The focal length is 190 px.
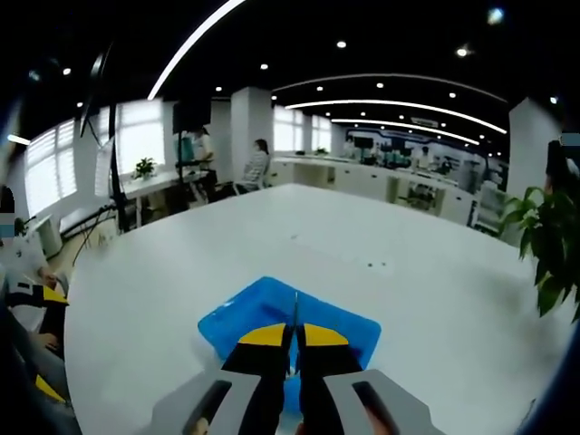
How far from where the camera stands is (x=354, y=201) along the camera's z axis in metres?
0.81

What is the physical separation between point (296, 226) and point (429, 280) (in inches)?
14.93

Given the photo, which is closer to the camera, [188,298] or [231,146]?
[188,298]

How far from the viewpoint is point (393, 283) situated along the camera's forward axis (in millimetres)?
317

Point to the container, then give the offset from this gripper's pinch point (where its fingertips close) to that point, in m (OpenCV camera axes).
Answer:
[264, 317], offset (-0.045, 0.060, 0.124)

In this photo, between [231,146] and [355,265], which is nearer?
[355,265]

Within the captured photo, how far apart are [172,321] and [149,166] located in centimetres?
320.8

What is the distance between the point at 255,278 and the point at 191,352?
0.18m

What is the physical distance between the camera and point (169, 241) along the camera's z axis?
0.45m

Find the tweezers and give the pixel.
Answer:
[295, 315]

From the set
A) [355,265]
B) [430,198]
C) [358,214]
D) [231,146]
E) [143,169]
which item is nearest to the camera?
[355,265]

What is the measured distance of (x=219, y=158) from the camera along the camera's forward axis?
4534 millimetres

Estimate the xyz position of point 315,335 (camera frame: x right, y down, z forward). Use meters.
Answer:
(0.012, 0.053, 0.086)

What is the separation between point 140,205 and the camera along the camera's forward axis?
60.43 inches

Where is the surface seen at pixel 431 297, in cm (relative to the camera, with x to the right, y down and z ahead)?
(25.4, 12.1, 26.8)

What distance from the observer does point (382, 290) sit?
301 millimetres

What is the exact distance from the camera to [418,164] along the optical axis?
406.6 cm

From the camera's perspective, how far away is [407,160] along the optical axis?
14.488ft

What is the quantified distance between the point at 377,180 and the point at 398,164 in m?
3.17
